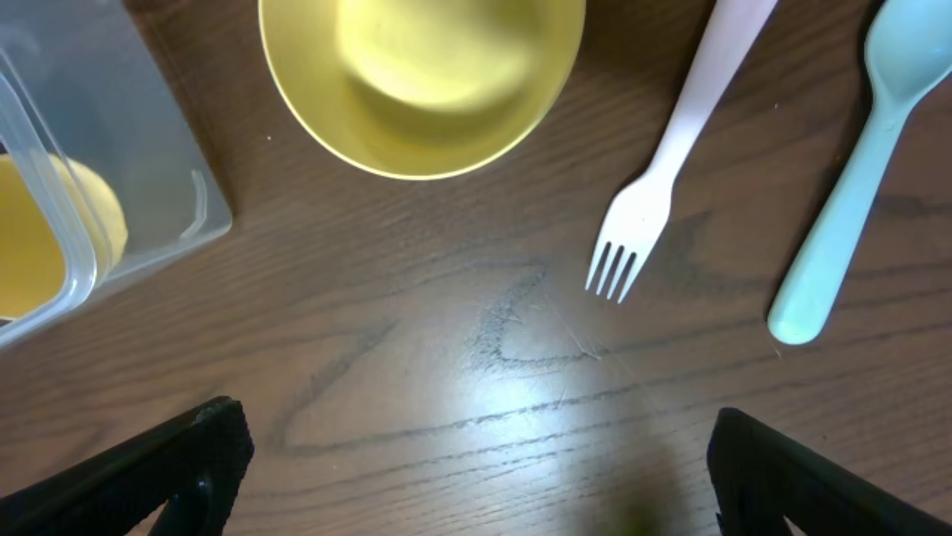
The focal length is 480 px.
Mirror the photo across its vertical centre line. From the white plastic fork at column 640, row 210, which way is the pale blue handle at column 805, row 298 now, right or left?
left
If I nudge the pale blue handle at column 805, row 298 horizontally to decrease its separation from the gripper, does it move left or right?
left
To turn away from the white plastic fork at column 640, row 210, should the wrist camera pan left or right?
left
If fog creeps into the image from the top edge, which of the white plastic fork at column 640, row 210 or the pale blue handle at column 805, row 298 is swallowed first?
the white plastic fork
